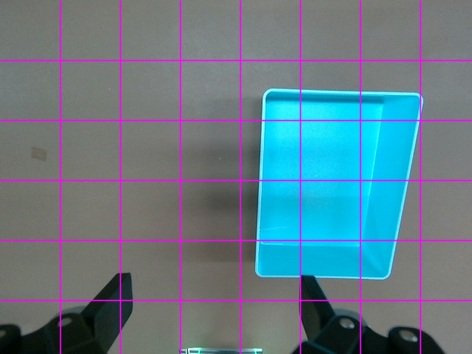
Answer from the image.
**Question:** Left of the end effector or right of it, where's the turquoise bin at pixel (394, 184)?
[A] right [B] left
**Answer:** [A]

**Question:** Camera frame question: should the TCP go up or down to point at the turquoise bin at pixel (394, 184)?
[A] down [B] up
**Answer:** [B]

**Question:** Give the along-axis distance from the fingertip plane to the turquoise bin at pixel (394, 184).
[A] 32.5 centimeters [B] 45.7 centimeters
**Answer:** [A]

